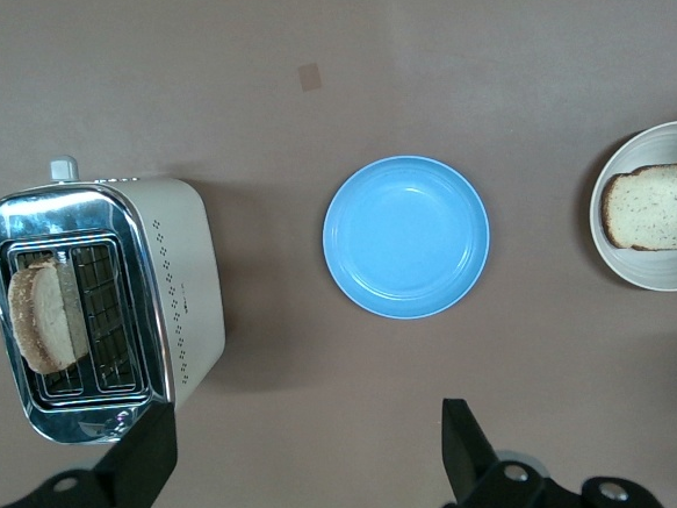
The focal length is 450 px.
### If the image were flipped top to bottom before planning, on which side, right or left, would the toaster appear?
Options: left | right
left

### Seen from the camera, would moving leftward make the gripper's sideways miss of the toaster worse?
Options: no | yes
no

